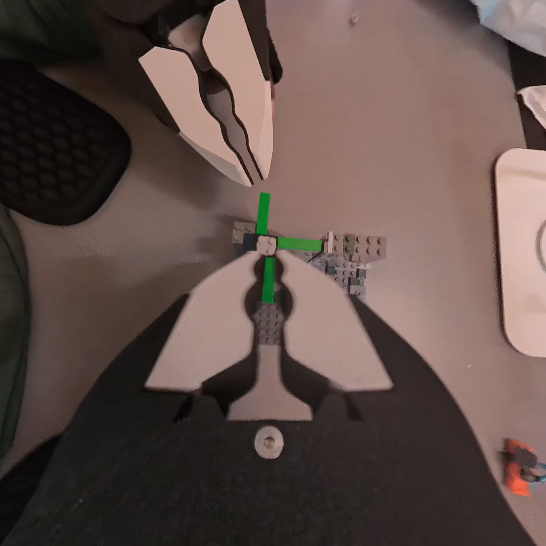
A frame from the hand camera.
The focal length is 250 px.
Question: What's the difference between how far the surface at (112, 246) is and how far the green bar at pixel (268, 278) is from the camera, in centimeters? No need to be exact.
Answer: 7cm.

Question: how far is the surface at (478, 368) from the green bar at pixel (268, 278) in real life
(in centimeters) No need to be exact.
Answer: 24cm.

Question: Camera distance of the surface at (154, 316), in centimeters? No need to be exact.
Answer: 24cm.

Question: Along the viewing direction, how far away is the surface at (542, 7), in centimeters? No need to be exact.
Answer: 25cm.

Question: Along the viewing direction, how far away is the surface at (142, 140), in centimeters? No need to be exact.
Answer: 25cm.

